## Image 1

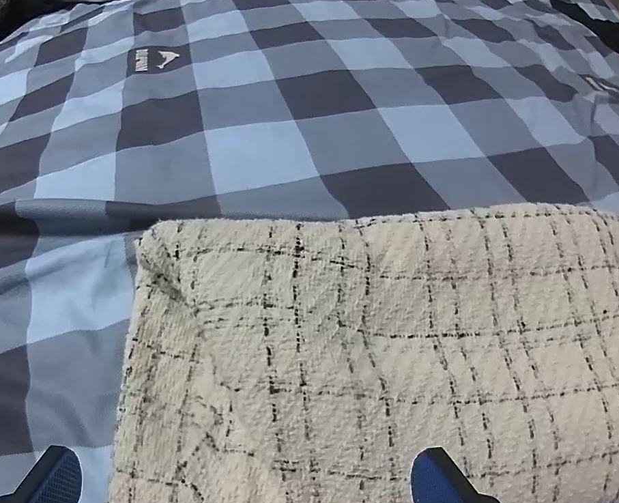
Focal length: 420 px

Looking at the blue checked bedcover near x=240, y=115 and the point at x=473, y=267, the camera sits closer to the point at x=473, y=267.
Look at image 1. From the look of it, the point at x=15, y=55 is 18.9 inches from the camera.
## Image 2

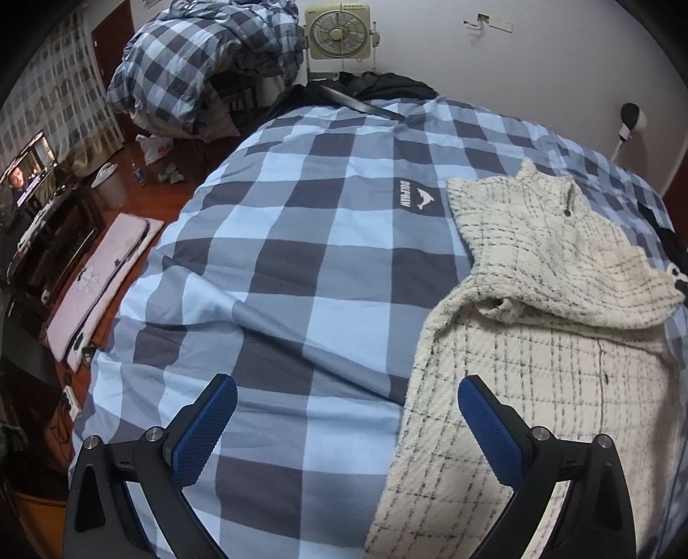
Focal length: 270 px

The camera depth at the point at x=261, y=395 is 8.0 inches.
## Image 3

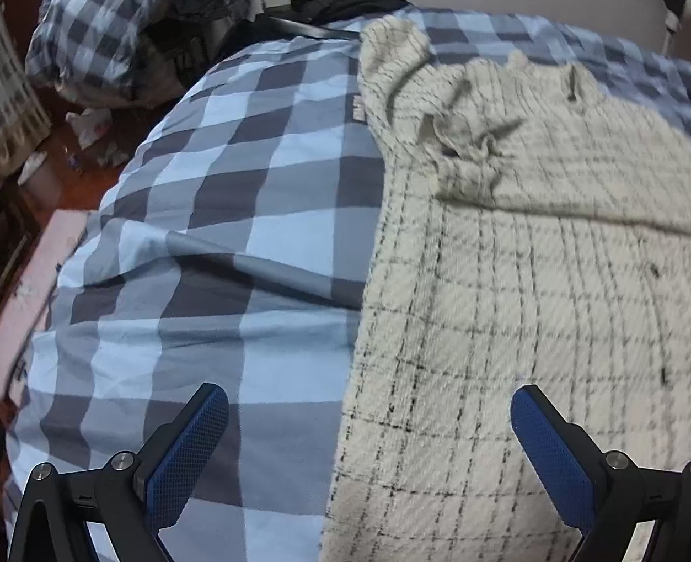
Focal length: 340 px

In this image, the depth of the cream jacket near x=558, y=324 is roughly 7.5 inches.
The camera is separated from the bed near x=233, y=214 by 11.7 inches.
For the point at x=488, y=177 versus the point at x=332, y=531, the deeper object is the point at x=488, y=177.
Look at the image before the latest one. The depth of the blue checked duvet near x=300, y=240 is 11.8 inches.
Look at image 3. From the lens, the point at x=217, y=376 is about 8.5 inches away.
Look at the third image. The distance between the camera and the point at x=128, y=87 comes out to 31.5 inches.
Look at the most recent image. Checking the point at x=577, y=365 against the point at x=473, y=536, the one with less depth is the point at x=473, y=536.
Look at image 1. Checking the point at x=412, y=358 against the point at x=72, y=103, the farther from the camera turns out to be the point at x=72, y=103.
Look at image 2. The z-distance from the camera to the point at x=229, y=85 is 34.2 inches.
